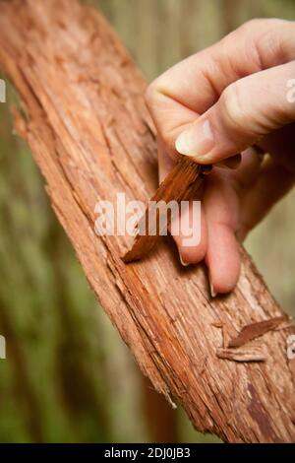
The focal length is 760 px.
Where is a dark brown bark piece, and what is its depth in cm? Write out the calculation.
Position in the image: (157, 216)
Opposite edges: (127, 262), (194, 163)
Apparent span = √((194 − 127)² + (262 − 163)²) = 120 px
True span ≈ 4.4 cm
Depth = focal length × true span ÷ apparent span = 760 × 4.4 ÷ 120 = 27.9 cm
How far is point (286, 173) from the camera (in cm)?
36.0
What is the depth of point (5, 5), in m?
0.384
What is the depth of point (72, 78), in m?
0.353
